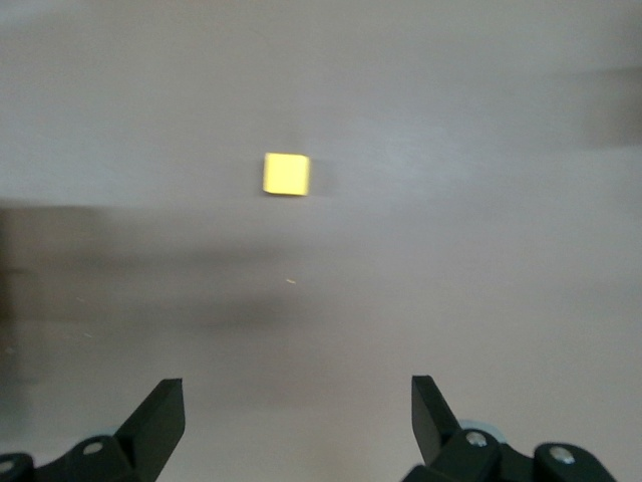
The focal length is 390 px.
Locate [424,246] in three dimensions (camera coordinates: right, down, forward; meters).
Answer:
(0.143, 0.006, 0.547)

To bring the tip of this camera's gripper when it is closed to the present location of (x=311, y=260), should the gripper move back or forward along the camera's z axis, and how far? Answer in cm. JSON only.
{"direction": "forward", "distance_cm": 38.9}

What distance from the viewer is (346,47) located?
0.520 m

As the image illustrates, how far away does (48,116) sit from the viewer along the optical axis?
0.536 meters

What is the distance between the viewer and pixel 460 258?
0.548 metres

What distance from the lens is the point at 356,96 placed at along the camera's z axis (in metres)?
0.526

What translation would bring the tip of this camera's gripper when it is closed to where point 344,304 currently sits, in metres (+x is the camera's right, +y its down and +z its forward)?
(0.041, 0.030, 0.395)

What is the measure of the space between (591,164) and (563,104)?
0.090 m

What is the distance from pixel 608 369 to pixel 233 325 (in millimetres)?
551

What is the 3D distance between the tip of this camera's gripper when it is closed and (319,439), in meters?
0.482

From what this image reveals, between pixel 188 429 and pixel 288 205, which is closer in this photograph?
pixel 288 205

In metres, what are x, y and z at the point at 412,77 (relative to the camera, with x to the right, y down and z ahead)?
(0.121, -0.223, 0.522)

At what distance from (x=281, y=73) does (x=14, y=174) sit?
1.325 feet

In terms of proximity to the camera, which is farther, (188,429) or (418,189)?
(188,429)

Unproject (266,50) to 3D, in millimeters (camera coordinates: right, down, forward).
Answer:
(-77, -259, 522)

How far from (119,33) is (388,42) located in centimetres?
36.5

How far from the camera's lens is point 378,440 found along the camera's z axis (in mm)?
581

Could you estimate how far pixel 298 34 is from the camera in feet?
1.703

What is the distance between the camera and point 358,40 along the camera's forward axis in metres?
0.518

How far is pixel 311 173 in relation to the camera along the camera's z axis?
539 millimetres

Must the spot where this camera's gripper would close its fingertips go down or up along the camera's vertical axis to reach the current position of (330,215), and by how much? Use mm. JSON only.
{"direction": "up", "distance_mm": 98}

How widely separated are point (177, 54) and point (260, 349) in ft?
1.409

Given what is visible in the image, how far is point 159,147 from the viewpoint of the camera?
1.769ft

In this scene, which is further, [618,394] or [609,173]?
[618,394]

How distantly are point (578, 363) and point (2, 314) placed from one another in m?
0.851
